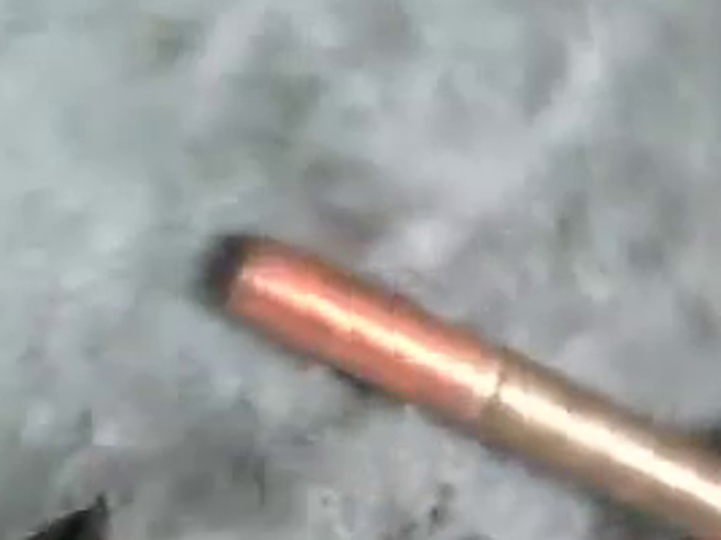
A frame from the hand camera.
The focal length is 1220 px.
Let me know the depth of the surface at (338, 122).

124 mm

Depth reading at the bolt near (514, 417)?

138 mm

Give me the range from the camera to the surface at (660, 236).

137 mm

